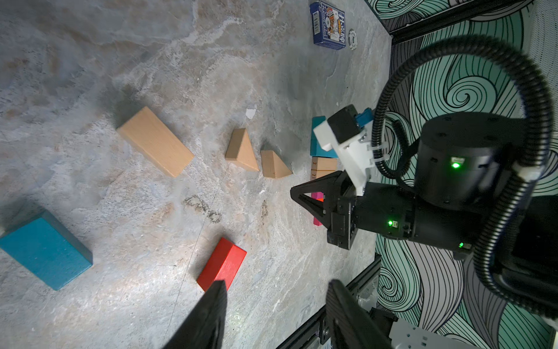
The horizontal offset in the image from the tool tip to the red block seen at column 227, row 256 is 5.9 centimeters left.
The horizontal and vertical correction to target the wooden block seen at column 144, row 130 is 11.6 centimeters left and 4.5 centimeters up.
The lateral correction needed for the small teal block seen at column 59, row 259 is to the left.
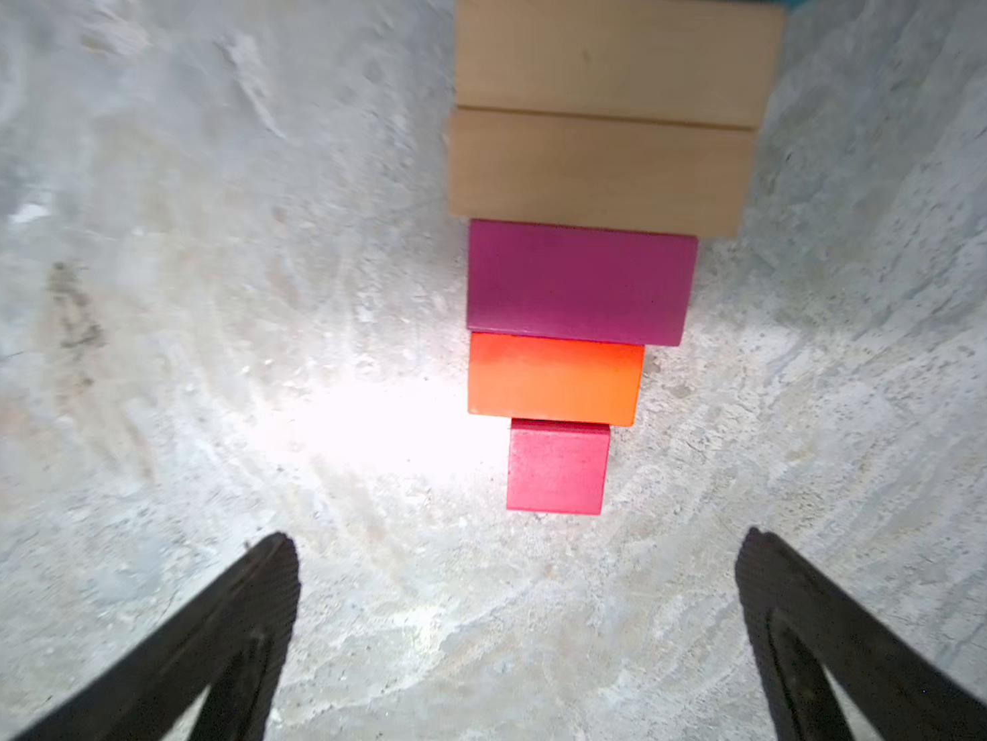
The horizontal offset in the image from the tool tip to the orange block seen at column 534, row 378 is 0.5 centimeters right.
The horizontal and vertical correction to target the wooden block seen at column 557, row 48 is 1.0 centimeters right and 9.7 centimeters up.
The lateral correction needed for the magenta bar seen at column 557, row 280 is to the right.
